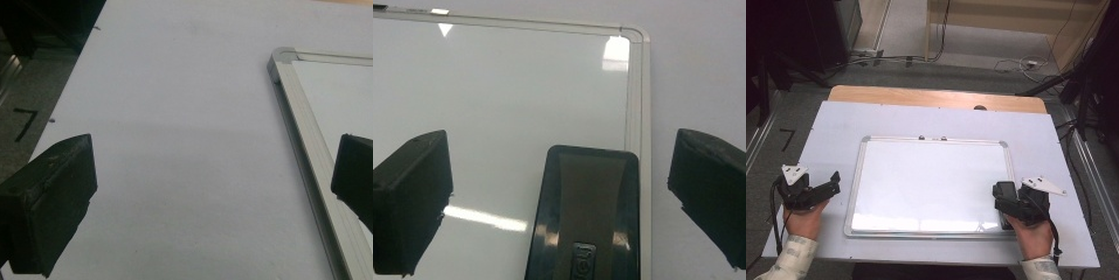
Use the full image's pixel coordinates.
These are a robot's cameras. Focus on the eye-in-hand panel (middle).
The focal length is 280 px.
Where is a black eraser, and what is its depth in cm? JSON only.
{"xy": [586, 225], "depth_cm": 12.9}
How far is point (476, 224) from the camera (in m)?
0.163
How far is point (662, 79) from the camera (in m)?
0.231
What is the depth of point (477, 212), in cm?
16.7
